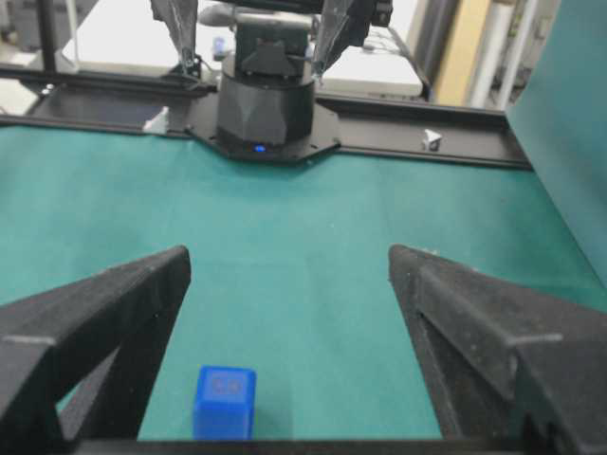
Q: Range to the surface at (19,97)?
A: 0.786 metres
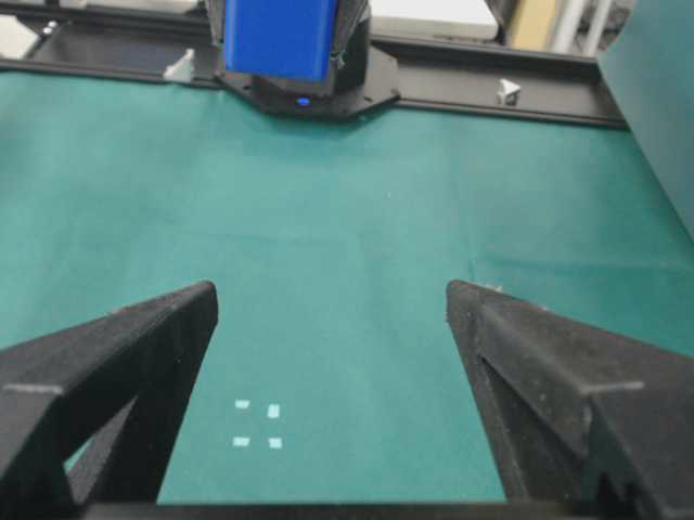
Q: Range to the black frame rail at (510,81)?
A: 0.791 metres
